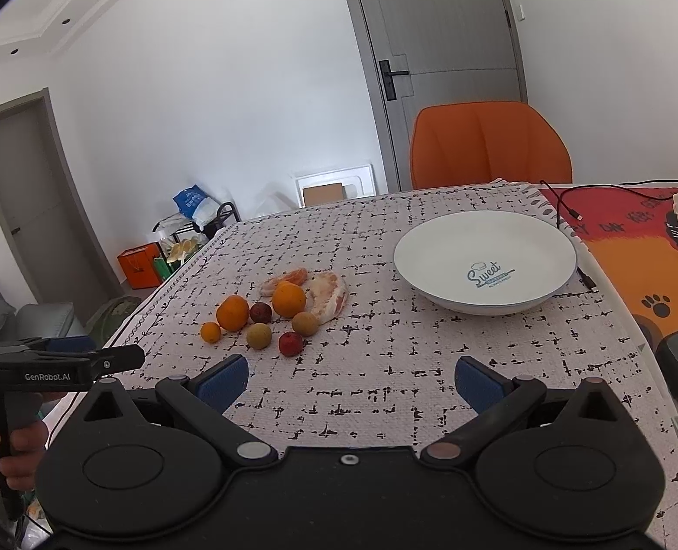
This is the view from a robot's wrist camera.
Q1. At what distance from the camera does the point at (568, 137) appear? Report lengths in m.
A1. 1.05 meters

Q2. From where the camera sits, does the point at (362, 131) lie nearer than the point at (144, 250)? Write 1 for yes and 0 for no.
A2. 1

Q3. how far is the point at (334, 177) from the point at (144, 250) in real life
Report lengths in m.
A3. 1.56 meters

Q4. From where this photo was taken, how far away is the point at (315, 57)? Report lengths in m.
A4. 1.49 meters

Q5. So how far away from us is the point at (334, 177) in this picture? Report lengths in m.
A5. 1.85 meters

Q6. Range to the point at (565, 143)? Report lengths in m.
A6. 1.10 meters

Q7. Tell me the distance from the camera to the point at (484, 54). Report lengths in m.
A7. 1.31 meters

